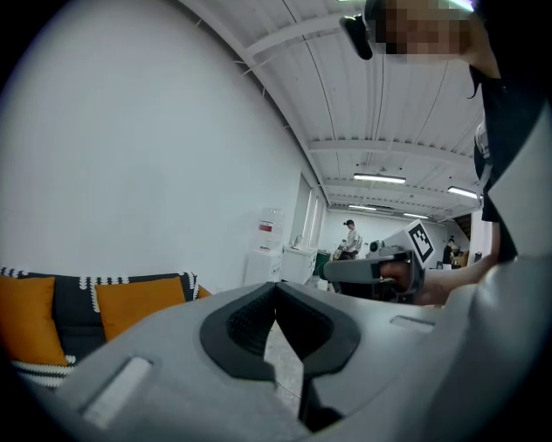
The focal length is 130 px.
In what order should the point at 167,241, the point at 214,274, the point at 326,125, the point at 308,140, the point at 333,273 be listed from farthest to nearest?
1. the point at 308,140
2. the point at 326,125
3. the point at 214,274
4. the point at 167,241
5. the point at 333,273

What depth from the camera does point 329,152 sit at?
2650 millimetres

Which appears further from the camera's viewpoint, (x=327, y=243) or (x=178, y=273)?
(x=327, y=243)

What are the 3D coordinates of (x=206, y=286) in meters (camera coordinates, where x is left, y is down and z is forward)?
(0.661, 0.627, 1.104)

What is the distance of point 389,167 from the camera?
244.8cm

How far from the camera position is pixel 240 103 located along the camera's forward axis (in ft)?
3.78

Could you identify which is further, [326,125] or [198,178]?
[326,125]

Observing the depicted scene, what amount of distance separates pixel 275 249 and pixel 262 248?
157 millimetres

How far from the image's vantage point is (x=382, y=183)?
3182 mm

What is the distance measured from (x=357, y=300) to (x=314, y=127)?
2.73 metres

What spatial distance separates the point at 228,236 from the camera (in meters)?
1.30

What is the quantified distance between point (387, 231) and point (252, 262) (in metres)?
5.51

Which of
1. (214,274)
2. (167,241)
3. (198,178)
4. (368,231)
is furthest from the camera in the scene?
(368,231)

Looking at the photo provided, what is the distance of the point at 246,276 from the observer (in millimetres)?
1445

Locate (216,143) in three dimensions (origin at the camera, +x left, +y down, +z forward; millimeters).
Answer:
(547, -708, 1037)

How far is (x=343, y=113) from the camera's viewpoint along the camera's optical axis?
5.137ft

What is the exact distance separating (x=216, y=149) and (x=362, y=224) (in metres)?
5.48

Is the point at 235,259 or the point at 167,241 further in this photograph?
the point at 235,259

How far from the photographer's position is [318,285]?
222.6 cm

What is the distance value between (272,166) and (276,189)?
0.36 meters

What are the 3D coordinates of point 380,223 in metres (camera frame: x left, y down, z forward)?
(-4.145, 0.105, 4.459)

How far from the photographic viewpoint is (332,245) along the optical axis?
496.4 centimetres

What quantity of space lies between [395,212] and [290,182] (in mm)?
4891
